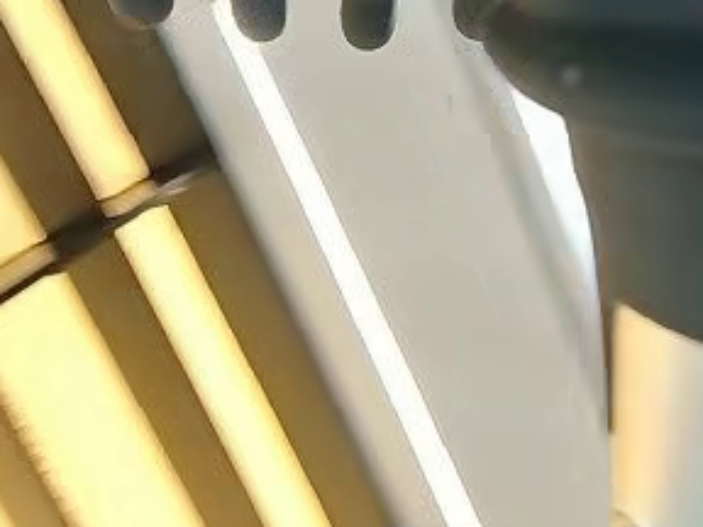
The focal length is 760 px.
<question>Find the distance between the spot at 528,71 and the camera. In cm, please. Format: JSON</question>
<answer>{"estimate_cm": 7.0}</answer>
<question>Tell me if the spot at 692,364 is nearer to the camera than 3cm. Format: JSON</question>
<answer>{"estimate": false}</answer>
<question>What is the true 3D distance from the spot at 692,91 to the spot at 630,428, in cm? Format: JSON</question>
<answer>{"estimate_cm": 3.8}</answer>
